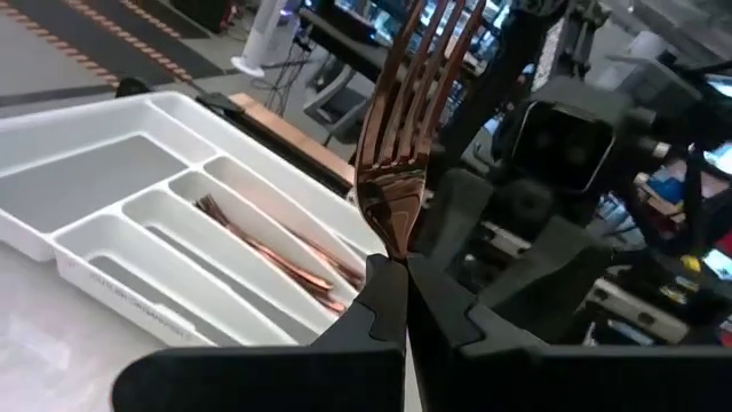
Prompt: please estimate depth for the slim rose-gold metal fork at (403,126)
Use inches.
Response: 4.6 inches

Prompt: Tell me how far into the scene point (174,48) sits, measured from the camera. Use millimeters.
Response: 2746 millimeters

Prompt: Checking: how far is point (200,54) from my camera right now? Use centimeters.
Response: 290.9 centimeters

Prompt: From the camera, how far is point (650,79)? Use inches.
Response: 8.4 inches

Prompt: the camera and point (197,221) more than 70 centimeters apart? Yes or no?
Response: No

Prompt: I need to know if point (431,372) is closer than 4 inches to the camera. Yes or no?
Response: Yes

